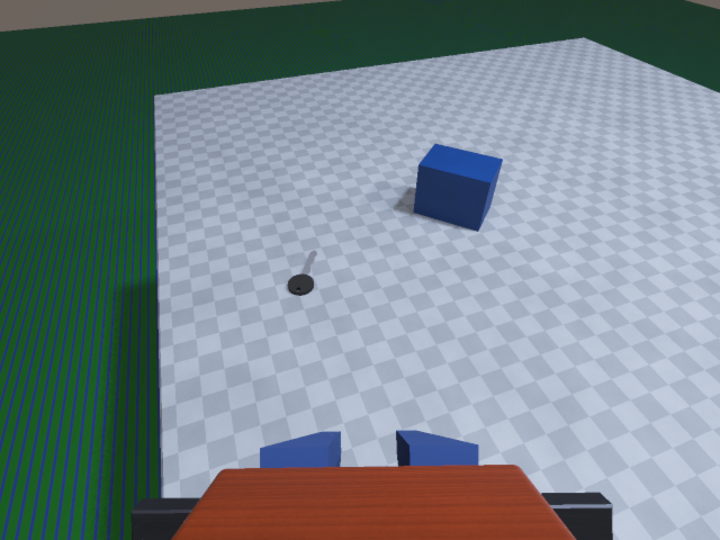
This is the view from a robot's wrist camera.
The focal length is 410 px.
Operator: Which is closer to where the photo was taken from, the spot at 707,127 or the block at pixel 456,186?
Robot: block at pixel 456,186
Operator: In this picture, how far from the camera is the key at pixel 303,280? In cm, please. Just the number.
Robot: 37.8
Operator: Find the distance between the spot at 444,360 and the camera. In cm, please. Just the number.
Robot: 32.2
